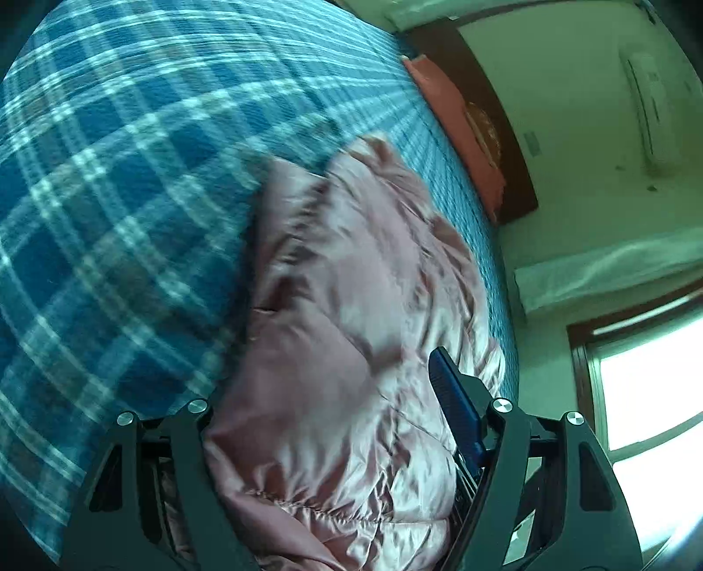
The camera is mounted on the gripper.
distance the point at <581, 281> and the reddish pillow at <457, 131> Approx. 36.0 inches
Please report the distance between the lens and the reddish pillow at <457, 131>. Approx. 44.0 inches
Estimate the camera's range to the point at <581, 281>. Approx. 32.6 inches
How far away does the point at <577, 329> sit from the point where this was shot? Approx. 35.8 inches
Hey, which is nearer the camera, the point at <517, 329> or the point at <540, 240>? The point at <517, 329>
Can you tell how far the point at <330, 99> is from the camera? Approx. 8.9 inches
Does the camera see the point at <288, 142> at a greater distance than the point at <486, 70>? No
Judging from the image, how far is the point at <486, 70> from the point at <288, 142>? Approx. 74.5 inches
